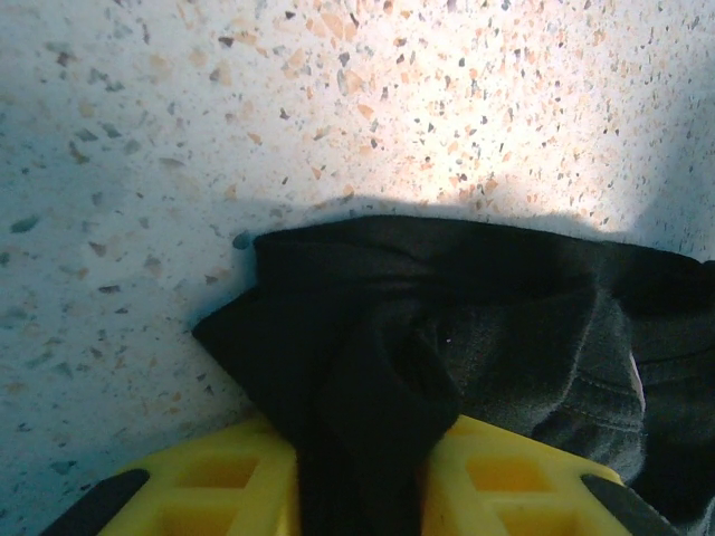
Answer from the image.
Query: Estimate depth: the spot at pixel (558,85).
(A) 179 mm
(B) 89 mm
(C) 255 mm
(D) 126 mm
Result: D
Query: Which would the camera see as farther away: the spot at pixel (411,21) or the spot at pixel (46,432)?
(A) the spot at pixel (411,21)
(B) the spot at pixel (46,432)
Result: A
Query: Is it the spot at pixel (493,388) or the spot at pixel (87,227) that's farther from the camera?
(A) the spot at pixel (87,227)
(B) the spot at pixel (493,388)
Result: B
